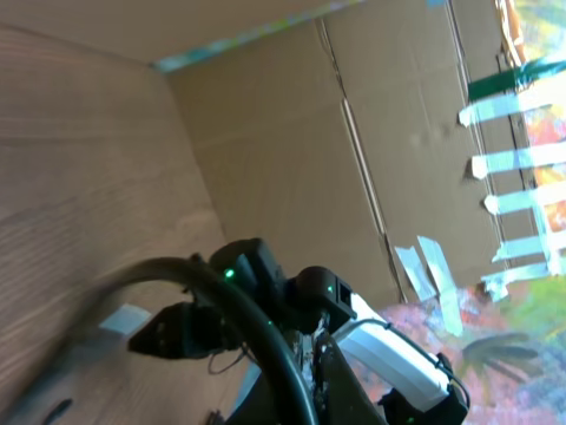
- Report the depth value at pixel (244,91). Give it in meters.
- Approximately 1.036 meters.
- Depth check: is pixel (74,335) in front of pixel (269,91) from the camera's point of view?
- Yes.
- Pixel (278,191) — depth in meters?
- Approximately 1.081 meters.
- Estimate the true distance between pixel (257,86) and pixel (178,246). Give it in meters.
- Approximately 0.470 meters.
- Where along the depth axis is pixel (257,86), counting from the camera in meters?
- Approximately 1.028 meters.
